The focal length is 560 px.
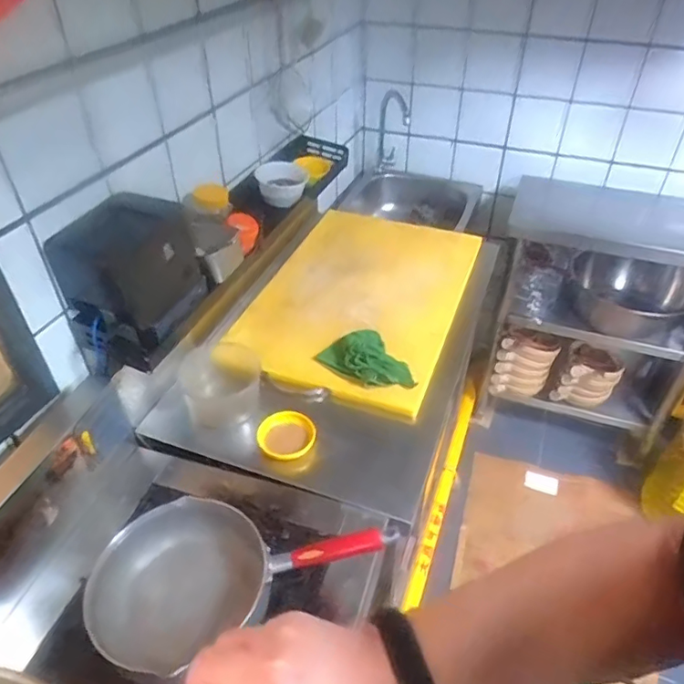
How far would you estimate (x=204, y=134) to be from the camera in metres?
1.00

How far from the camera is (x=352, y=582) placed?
2.337ft

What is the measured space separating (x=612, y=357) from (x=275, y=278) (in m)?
1.10

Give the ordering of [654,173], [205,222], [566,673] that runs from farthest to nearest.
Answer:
[654,173], [205,222], [566,673]

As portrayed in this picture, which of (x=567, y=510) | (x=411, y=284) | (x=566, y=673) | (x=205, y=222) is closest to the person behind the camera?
(x=566, y=673)

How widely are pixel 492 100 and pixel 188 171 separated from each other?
832 mm

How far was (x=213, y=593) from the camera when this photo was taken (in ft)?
2.24

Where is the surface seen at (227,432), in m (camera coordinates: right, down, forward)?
(-0.193, 0.153, 0.934)

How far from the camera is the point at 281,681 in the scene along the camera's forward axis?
1.097 ft

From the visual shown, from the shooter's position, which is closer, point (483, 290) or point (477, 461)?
point (483, 290)

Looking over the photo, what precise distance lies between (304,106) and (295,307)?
0.44 m

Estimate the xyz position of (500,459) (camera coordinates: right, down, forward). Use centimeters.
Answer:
(49.9, 37.0, 175.2)

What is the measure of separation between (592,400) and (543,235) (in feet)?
1.82

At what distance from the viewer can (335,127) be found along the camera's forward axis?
5.161 ft

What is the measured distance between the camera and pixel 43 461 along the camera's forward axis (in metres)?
0.69

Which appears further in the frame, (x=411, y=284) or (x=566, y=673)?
(x=411, y=284)

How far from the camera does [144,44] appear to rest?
83.1cm

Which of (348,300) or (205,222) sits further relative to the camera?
(348,300)

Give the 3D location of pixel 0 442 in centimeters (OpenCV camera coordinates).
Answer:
(-46.9, 13.8, 76.3)

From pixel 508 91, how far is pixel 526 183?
25.0 cm

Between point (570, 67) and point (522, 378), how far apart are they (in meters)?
0.84

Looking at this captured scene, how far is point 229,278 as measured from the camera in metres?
0.94

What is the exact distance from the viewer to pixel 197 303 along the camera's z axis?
0.90 m
